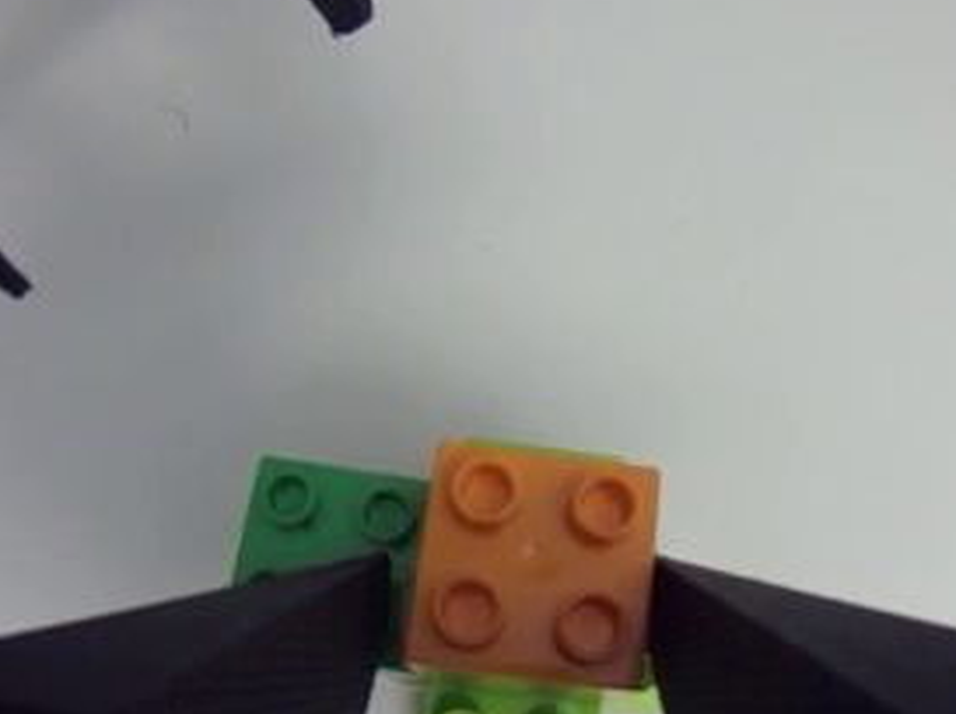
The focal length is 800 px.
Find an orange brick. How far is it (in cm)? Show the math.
Pixel: (530, 603)
Edges: (519, 676), (549, 458)
Size in the image = √((549 - 519)² + (676 - 458)²) = 220 px
Physical size ≈ 3.9 cm
Depth = focal length × physical size / size in the image = 800 × 3.9 / 220 = 14.2 cm
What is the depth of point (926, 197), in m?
0.265
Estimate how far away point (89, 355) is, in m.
0.214
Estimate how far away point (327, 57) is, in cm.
27.3
